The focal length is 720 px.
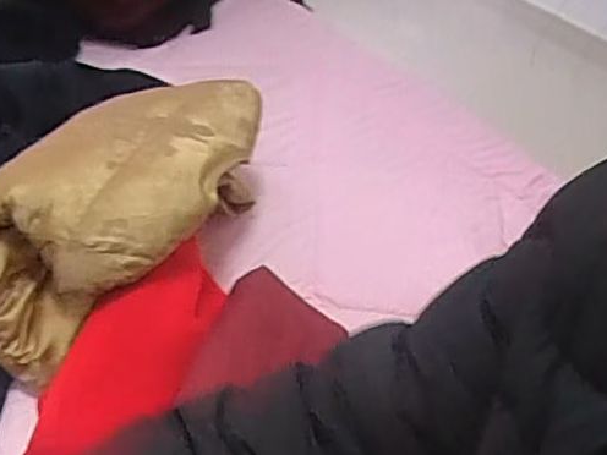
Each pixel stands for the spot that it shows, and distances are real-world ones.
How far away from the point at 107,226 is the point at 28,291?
159 mm

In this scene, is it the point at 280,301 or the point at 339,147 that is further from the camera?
the point at 339,147

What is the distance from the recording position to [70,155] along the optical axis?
976mm

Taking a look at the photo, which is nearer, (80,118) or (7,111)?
(80,118)

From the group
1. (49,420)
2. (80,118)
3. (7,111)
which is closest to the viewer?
(49,420)

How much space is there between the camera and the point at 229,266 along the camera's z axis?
116.5 cm

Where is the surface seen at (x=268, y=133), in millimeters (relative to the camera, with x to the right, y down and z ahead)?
(-65, -173, 1336)

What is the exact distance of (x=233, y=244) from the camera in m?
1.19

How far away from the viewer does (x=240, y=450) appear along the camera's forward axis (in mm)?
404

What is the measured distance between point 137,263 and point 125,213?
0.07 meters

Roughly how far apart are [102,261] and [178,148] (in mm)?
199

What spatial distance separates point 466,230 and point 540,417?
98.6 cm

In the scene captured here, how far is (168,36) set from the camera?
5.366ft

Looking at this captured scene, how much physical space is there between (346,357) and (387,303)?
0.73 m

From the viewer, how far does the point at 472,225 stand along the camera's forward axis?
124.2 centimetres

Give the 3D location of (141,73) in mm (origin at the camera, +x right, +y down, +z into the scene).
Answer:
(-307, -291, 1359)

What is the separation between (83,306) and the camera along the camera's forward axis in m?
0.94

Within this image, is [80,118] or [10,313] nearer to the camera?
[10,313]

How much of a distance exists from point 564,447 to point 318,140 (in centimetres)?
116.9

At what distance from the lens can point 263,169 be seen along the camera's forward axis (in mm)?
1281

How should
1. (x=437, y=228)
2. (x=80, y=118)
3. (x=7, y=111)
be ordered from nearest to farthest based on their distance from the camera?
1. (x=80, y=118)
2. (x=437, y=228)
3. (x=7, y=111)

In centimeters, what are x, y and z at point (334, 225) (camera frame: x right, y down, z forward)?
(5.1, -0.3, 120.0)

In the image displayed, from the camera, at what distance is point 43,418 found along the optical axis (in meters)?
0.83
